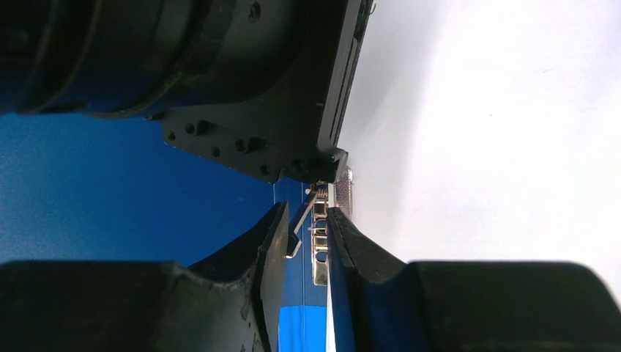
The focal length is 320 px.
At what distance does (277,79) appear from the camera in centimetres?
9.1

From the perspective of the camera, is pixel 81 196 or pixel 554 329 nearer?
pixel 554 329

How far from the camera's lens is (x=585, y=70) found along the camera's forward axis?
0.593 ft

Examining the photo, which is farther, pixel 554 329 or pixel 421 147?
pixel 421 147

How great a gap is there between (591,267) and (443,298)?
237 mm

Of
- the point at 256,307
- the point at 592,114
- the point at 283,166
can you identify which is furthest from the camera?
the point at 592,114

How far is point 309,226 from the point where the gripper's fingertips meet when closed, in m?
0.062

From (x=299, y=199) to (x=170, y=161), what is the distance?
0.304 feet

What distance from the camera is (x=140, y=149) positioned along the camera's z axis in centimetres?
21.8

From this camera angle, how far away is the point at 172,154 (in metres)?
0.216

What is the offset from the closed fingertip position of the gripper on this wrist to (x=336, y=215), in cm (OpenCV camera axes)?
(1.3, -0.2, -2.2)

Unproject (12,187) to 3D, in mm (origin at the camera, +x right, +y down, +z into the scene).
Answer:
(-222, 8, 233)

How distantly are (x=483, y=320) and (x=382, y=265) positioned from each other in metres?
0.049

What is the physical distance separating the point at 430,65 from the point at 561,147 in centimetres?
9.3

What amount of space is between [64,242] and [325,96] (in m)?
0.252

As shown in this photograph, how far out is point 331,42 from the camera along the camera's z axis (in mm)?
83

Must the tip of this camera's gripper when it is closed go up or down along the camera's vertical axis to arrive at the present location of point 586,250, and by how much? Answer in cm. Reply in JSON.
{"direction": "down", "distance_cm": 2.9}

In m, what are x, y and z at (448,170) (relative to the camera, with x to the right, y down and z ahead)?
(0.085, -0.004, 0.197)

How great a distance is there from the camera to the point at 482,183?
7.72 inches

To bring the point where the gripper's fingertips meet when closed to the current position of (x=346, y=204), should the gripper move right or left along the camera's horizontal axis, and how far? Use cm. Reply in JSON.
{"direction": "right", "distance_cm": 2.5}

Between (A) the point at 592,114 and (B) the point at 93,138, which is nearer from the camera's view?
(A) the point at 592,114

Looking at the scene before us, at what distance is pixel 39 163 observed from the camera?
0.227 meters

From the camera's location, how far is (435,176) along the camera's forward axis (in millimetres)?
198

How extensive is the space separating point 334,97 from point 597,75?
0.604 ft

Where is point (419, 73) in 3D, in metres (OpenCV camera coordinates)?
(0.065, -0.062, 0.189)

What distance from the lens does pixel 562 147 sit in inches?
7.41

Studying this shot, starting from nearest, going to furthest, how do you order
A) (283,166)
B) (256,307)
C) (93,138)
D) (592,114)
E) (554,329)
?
(554,329), (256,307), (283,166), (592,114), (93,138)
